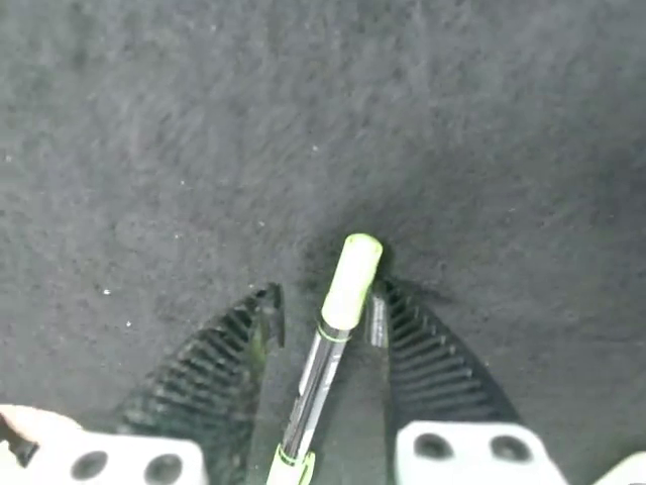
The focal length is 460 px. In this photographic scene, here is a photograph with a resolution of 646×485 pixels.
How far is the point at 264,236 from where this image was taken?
0.123 metres

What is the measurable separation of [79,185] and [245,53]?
0.062 m

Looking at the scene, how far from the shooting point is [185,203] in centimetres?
12.2

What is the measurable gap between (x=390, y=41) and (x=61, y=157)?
0.089 meters

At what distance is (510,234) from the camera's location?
110mm

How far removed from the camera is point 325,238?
120 millimetres

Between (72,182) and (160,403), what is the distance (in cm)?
7.0

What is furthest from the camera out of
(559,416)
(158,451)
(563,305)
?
(559,416)

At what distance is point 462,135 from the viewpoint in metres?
0.098

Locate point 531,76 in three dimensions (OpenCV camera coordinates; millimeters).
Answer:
(42, -31, 90)

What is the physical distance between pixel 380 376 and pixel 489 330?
0.037m

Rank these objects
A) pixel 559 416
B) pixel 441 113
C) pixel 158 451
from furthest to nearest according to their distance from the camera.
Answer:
pixel 559 416, pixel 441 113, pixel 158 451

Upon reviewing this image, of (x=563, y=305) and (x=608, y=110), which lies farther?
(x=563, y=305)

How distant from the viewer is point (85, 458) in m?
0.074

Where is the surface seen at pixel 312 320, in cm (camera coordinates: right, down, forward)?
(-0.1, 2.5, 13.6)

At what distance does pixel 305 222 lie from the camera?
0.118 m

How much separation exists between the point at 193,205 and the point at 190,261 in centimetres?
1.9

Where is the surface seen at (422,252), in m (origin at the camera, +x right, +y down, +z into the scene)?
(0.027, 0.004, 0.117)

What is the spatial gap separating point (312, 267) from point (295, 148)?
3.5 centimetres

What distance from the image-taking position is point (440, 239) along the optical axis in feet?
0.373

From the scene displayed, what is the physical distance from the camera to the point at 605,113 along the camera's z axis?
9.1cm

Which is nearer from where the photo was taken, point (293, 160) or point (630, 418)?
point (293, 160)

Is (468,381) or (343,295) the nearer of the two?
(468,381)
